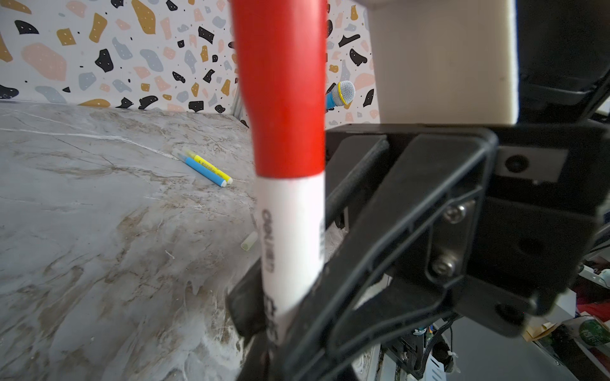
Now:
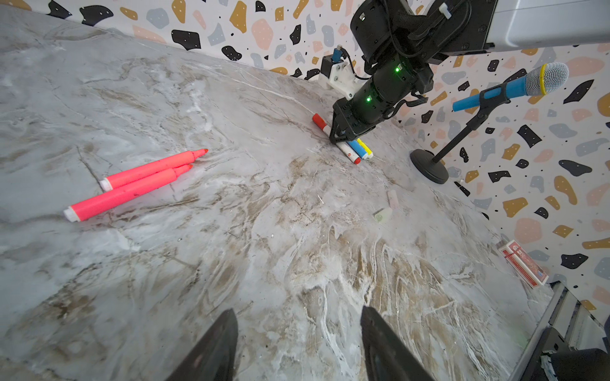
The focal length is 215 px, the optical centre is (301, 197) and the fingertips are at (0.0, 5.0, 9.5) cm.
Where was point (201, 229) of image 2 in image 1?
out of view
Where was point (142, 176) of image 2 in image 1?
out of view
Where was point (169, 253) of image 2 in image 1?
out of view
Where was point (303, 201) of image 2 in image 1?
[143, 267]
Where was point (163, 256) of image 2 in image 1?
out of view
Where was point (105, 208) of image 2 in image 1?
out of view
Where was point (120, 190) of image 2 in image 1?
out of view
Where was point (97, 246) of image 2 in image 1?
out of view
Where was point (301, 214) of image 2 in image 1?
[141, 285]
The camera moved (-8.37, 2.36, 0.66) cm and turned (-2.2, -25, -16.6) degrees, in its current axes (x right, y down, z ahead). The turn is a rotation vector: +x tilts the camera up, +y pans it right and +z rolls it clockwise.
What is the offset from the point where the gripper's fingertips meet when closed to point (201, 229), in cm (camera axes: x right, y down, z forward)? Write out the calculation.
Same point in image 1: out of view, so can't triangulate
Estimated depth ≈ 24.0 cm
Right of the camera ≈ -11.2 cm
Down from the camera ≈ 3.3 cm
Offset = (right, down, depth) - fingertips = (-11.2, 3.3, 24.0) - (0.0, 5.0, 9.5) = (-11.2, -1.7, 14.5) cm
Is that point where the fingertips would close? no
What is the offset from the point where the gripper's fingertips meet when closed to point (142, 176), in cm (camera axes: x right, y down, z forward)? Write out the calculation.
Same point in image 1: out of view, so can't triangulate
Estimated depth ≈ 23.9 cm
Right of the camera ≈ -17.8 cm
Down from the camera ≈ -2.2 cm
Offset = (right, down, depth) - fingertips = (-17.8, -2.2, 23.9) - (0.0, 5.0, 9.5) = (-17.8, -7.2, 14.4) cm
Is that point where the fingertips would close? no
